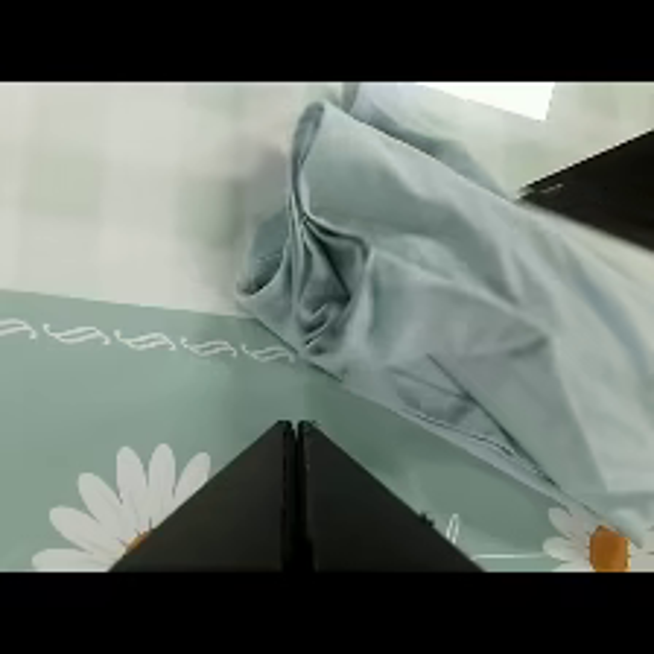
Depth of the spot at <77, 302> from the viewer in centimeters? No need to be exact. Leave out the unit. 35
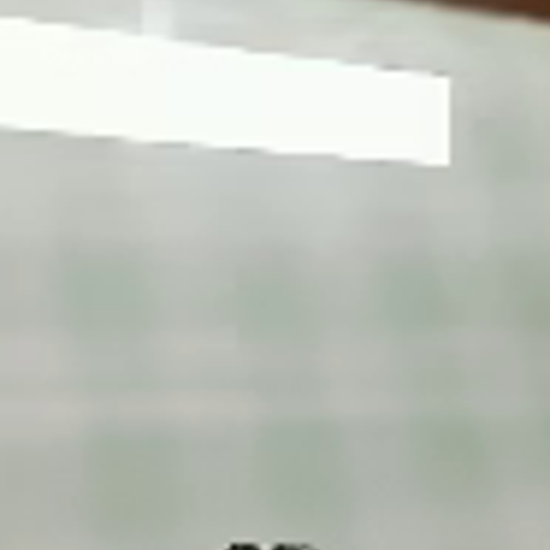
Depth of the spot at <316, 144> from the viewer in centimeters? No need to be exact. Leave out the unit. 63
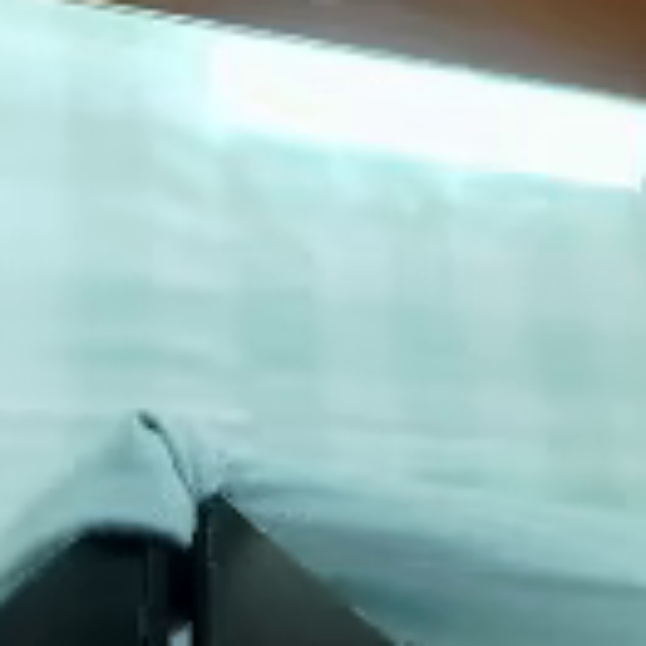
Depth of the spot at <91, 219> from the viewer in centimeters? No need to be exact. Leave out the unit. 51
